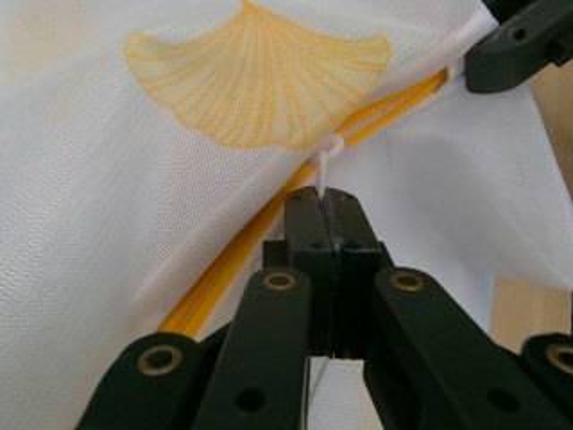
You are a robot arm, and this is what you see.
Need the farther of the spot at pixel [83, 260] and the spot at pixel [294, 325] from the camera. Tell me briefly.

the spot at pixel [83, 260]

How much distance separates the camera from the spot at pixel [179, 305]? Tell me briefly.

Depth: 10.0 centimeters.

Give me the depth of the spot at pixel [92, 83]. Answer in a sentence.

The depth is 9.6 centimeters.

